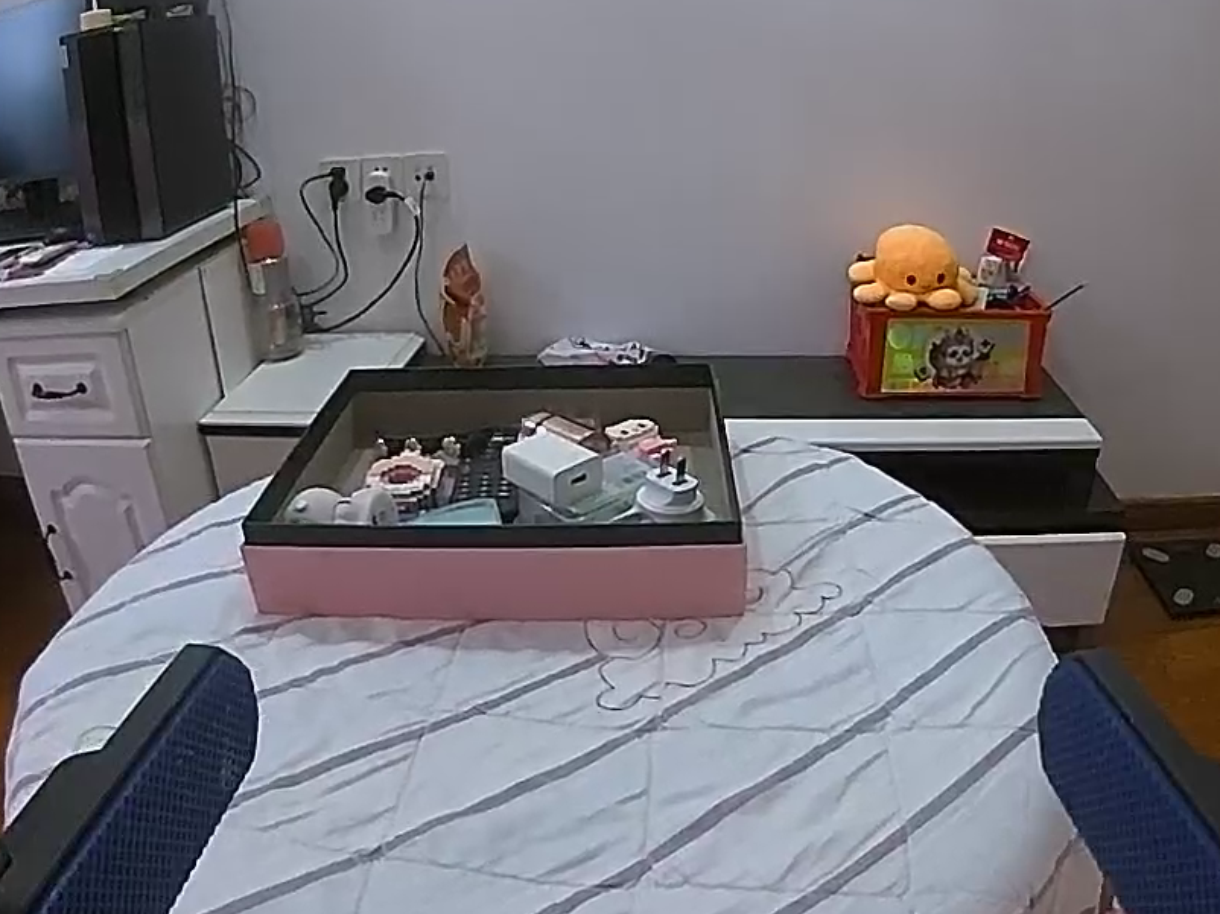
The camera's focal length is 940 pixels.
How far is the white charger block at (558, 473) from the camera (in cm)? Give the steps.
True span ~ 6.2 cm
Edge pixels: (506, 448), (598, 492)
Span in pixels = sqrt((598 - 506)**2 + (492 - 448)**2) = 102 px
Depth = focal length * true span / span in pixels = 940 * 6.2 / 102 = 57.1 cm
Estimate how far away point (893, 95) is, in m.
1.58
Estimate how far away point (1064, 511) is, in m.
1.43
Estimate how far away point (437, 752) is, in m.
0.41
